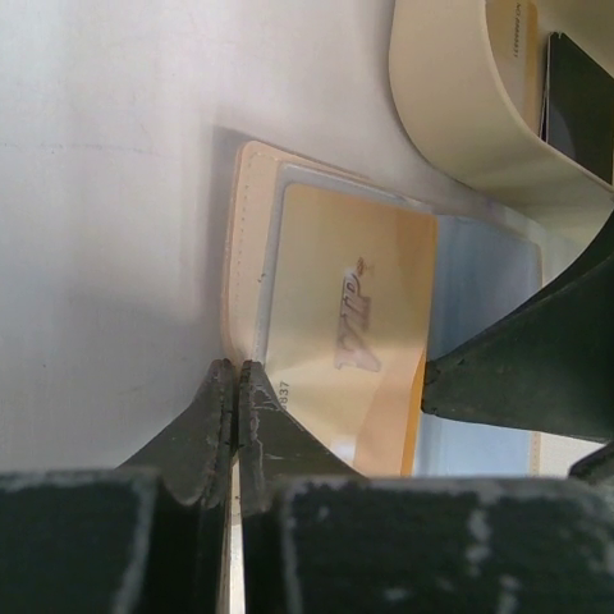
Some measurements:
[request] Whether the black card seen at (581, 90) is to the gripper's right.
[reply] yes
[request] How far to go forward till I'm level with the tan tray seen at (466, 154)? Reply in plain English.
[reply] 8 cm.
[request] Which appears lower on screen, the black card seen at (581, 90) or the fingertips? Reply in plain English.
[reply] In the image, the fingertips appear lower than the black card seen at (581, 90).
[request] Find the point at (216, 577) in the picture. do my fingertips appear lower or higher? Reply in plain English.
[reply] The fingertips are higher in the picture.
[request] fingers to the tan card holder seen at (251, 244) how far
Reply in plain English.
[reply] 4 cm in a straight line.
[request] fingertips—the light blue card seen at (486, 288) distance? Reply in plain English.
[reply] It's 11 cm.
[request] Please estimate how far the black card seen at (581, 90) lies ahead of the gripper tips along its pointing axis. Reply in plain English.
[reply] That'd be 16 cm.
